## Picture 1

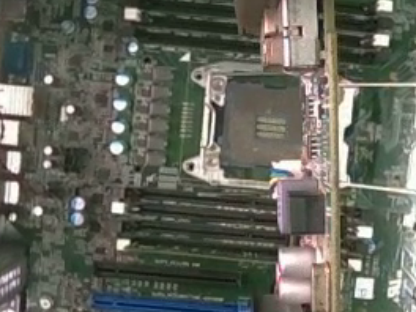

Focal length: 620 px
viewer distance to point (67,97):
39 centimetres
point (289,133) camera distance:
38 centimetres
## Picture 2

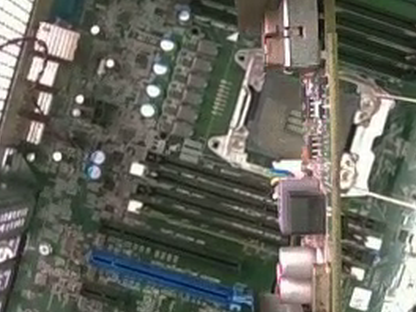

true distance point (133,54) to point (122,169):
7 centimetres
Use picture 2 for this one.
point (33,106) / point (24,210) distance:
6 centimetres
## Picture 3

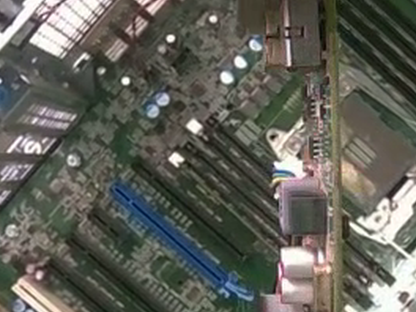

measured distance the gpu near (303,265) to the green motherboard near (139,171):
25 centimetres
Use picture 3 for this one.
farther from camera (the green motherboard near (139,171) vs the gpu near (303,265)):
the green motherboard
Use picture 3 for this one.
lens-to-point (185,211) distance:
38 centimetres
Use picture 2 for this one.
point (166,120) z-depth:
39 centimetres
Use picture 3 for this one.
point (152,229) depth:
38 centimetres
